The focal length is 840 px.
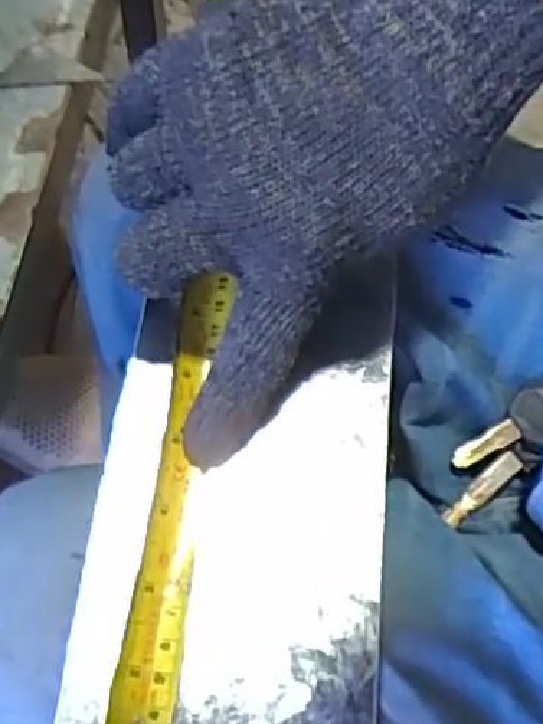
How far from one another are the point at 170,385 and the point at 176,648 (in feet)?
0.298

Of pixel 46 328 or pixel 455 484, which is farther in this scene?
pixel 46 328

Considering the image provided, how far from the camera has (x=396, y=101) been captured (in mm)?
246

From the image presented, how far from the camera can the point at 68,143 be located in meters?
0.515

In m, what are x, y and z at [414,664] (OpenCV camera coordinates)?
(0.048, 0.101, 0.294)

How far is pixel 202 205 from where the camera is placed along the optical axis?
26.7 centimetres

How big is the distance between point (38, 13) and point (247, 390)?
32.9 centimetres

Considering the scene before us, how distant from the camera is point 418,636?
0.983ft

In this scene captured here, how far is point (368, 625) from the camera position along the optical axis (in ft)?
0.962

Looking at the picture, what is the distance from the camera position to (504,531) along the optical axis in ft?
1.244

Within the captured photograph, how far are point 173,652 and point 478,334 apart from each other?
0.188 m

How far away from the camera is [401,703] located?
0.286 m

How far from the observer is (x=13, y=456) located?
735mm

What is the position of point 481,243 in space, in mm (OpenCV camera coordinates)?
(91, -52, 360)

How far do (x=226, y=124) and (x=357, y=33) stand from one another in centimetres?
4.9

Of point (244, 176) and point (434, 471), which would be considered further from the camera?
point (434, 471)

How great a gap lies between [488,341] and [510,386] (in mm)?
26

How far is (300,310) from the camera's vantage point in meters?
0.274

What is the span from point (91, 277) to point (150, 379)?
0.104m

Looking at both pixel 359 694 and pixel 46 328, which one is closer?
pixel 359 694

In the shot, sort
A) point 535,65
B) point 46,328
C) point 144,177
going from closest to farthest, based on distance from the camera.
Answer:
point 535,65 → point 144,177 → point 46,328

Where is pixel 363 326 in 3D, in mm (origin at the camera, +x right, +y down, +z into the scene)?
(37, -15, 336)

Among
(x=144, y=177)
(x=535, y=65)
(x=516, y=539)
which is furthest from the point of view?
(x=516, y=539)
